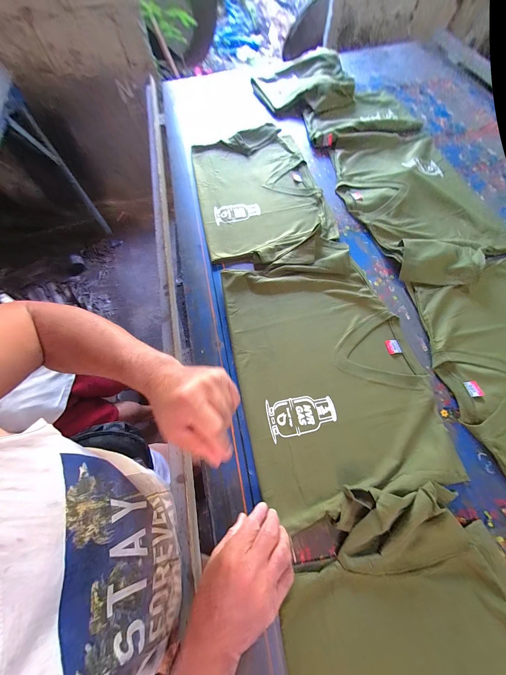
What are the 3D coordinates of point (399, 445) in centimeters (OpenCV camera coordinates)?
(25.8, 19.1, 41.4)

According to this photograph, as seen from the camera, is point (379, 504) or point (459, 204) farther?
point (459, 204)

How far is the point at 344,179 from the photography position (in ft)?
2.272

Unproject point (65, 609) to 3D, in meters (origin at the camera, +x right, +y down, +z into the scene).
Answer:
(-0.156, 0.226, 0.196)

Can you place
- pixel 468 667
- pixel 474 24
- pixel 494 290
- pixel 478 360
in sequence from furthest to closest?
1. pixel 474 24
2. pixel 494 290
3. pixel 478 360
4. pixel 468 667

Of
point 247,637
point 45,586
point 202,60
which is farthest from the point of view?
point 202,60

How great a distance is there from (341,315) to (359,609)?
487 millimetres

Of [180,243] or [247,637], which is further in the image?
[180,243]

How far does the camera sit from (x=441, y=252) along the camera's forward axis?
0.541 metres

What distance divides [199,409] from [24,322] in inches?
10.42

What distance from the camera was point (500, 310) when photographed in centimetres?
51.3

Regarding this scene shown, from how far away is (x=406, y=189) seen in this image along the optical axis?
644 millimetres

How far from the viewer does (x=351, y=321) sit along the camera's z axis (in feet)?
1.707

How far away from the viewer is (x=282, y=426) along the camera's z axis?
44.0 centimetres

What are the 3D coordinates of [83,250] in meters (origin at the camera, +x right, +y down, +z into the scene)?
(-1.234, -0.633, 1.711)

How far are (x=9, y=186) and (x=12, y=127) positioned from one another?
2.267 feet

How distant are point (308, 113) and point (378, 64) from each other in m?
0.481

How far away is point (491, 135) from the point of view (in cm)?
74.8

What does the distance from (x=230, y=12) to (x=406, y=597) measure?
313.4 centimetres

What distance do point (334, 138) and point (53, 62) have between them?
1562 mm

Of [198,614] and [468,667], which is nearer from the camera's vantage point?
[198,614]

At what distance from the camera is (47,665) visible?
0.562 feet

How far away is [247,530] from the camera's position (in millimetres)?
323
